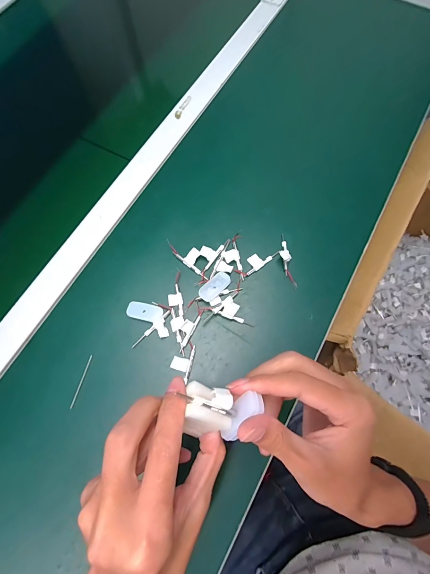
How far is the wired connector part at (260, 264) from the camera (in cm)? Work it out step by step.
Edge pixels: (243, 275), (278, 252)
True size ≈ 5.4 cm
Size in the image = √((278 - 243)² + (275 - 252)²) = 42 px
Focal length ≈ 300 px
Distance = focal length × true size / size in the image = 300 × 5.4 / 42 = 38.6 cm
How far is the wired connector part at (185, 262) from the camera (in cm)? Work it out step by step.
Edge pixels: (168, 245), (205, 277)
True size ≈ 6.2 cm
Size in the image = √((205 - 168)² + (277 - 245)²) = 49 px
Distance = focal length × true size / size in the image = 300 × 6.2 / 49 = 38.0 cm
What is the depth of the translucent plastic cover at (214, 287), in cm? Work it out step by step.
Edge pixels: (200, 298), (228, 274)
True size ≈ 4.5 cm
Size in the image = √((228 - 200)² + (298 - 274)²) = 37 px
Distance = focal length × true size / size in the image = 300 × 4.5 / 37 = 36.5 cm
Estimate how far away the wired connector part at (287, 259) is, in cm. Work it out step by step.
Edge pixels: (282, 234), (295, 287)
True size ≈ 6.9 cm
Size in the image = √((295 - 282)² + (287 - 234)²) = 55 px
Distance = focal length × true size / size in the image = 300 × 6.9 / 55 = 37.6 cm
